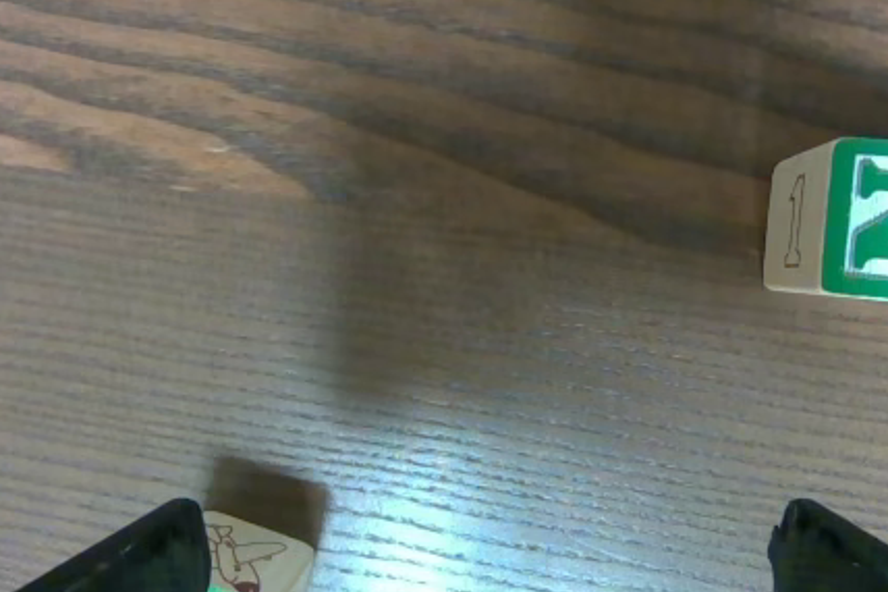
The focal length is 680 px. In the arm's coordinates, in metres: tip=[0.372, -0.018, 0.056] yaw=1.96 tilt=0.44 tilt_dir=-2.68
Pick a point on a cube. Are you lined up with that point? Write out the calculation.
Cube: pixel (878, 200)
Going straight down, the gripper lands at: (489, 440)
Gap right in the image ≈ 0.072 m
Gap up in the image ≈ 0.052 m
Image right, in the arm's axes = (cos(yaw), sin(yaw)) = (cos(1.96), sin(1.96)) = (-0.379, 0.925)
Image up, in the arm's axes = (-sin(yaw), cos(yaw)) = (-0.925, -0.379)
Move = gap right × image right + gap up × image up = 0.072 × (-0.379, 0.925) + 0.052 × (-0.925, -0.379) = (-0.075, 0.047) m
Goal = tip + move = (0.372, -0.018) + (-0.075, 0.047) = (0.297, 0.029) m
Distance to move = √((-0.075)² + 0.047²) = 0.089 m
Lined up (within 0.02 m)? 0.089 ≥ 0.02, so no
